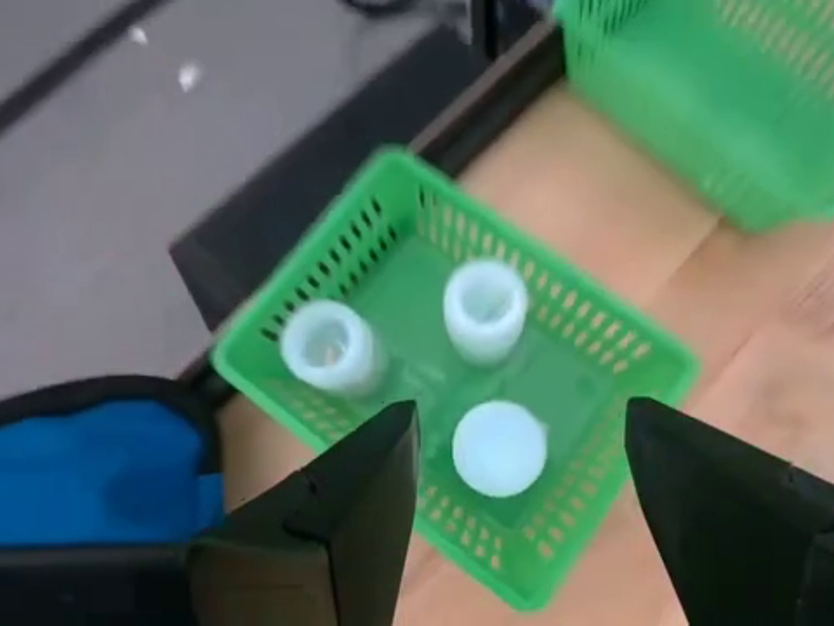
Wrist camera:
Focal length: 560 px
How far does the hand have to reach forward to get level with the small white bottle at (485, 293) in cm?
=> 10.6
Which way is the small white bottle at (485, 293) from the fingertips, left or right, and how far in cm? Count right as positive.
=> -0.5
